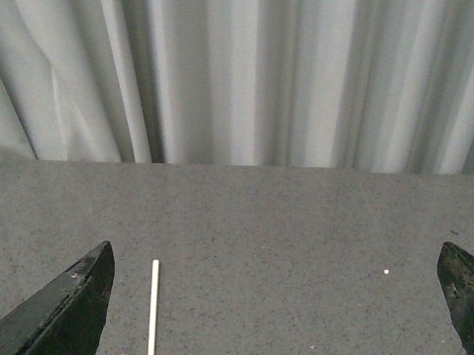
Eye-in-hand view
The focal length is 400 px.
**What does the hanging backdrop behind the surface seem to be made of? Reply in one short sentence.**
It seems to be made of fabric.

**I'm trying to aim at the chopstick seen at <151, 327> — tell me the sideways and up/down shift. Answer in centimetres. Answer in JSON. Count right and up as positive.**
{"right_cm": -9.5, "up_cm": -27.9}

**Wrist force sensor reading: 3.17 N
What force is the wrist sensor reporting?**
3.17 N

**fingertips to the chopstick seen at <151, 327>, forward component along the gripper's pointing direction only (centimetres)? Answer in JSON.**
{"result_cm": 18.9}

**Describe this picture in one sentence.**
A thin, pale stick lies on a speckled grey surface in front of a light curtain, with two dark gripper fingers at the lower edges.

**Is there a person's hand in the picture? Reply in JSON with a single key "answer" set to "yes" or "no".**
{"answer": "no"}

